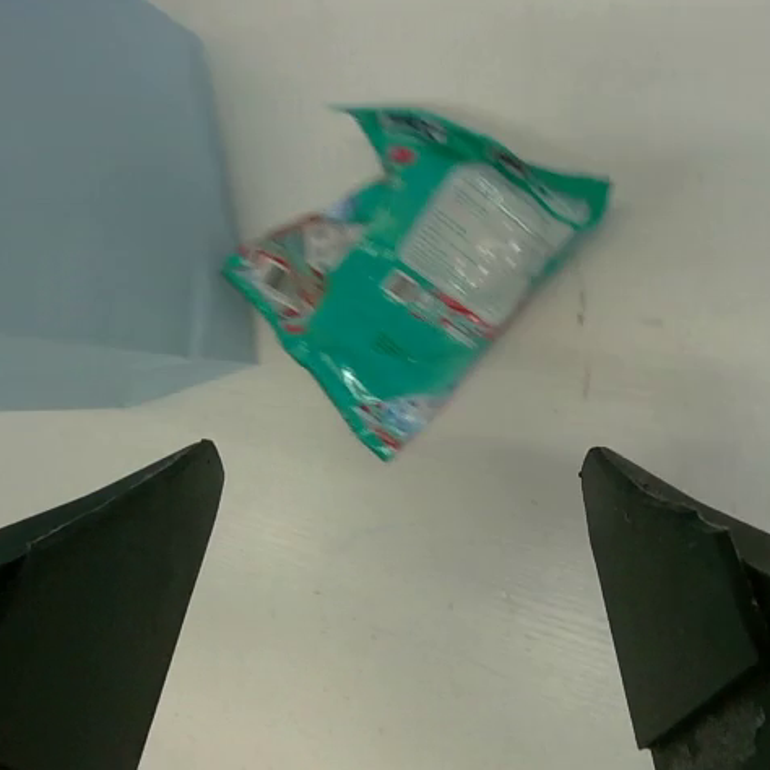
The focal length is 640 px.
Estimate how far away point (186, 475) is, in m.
0.129
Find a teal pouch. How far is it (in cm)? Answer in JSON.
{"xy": [385, 289], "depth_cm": 28.5}
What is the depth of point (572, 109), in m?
0.296
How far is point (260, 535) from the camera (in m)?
0.362
